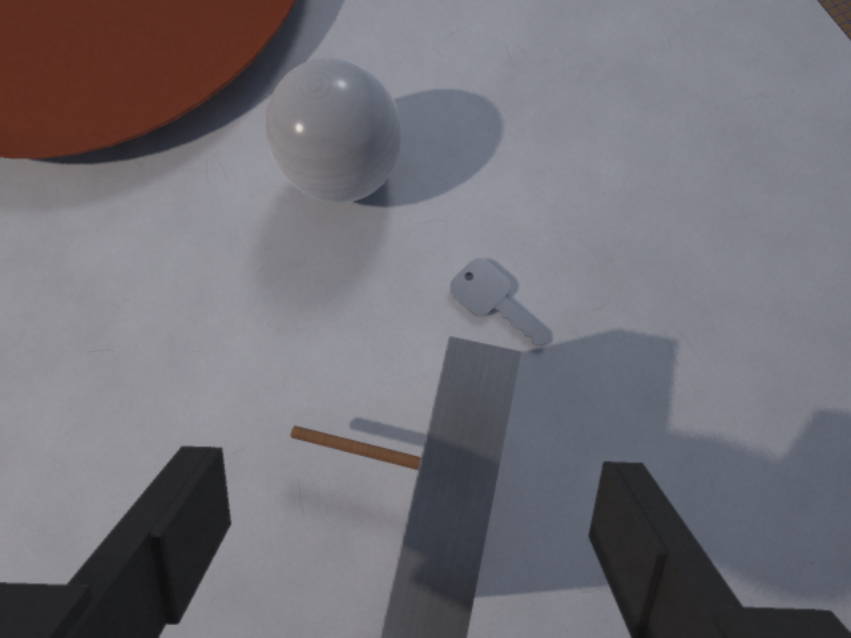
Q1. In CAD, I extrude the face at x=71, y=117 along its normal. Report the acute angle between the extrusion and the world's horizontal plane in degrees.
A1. Roughly 90°.

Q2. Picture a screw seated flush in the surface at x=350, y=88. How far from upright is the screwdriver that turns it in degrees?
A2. Roughly 25°.

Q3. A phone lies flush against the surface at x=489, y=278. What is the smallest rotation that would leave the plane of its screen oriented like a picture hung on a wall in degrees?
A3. Roughly 90°.

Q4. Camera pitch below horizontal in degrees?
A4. Roughly 74°.

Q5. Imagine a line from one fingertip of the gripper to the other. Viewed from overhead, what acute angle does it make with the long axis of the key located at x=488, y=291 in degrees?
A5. Roughly 43°.

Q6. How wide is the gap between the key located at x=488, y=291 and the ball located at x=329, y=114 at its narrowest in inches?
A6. Roughly 2.0 in.

